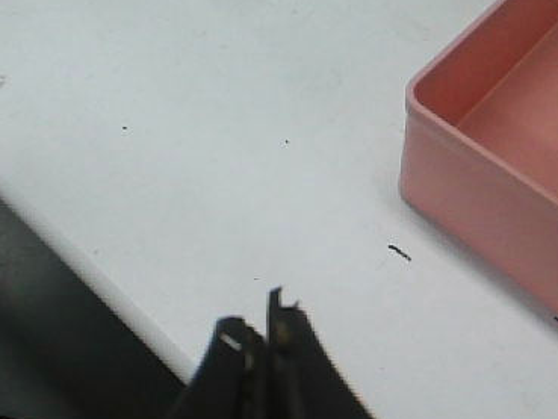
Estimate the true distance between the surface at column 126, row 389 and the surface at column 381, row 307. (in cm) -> 79.6 cm.
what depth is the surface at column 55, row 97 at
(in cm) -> 49.0 cm.
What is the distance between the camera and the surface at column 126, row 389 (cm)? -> 113.8 cm.
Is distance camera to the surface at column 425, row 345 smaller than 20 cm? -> Nope.
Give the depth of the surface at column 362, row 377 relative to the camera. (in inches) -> 16.2 in.
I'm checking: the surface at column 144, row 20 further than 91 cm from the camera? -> Nope.
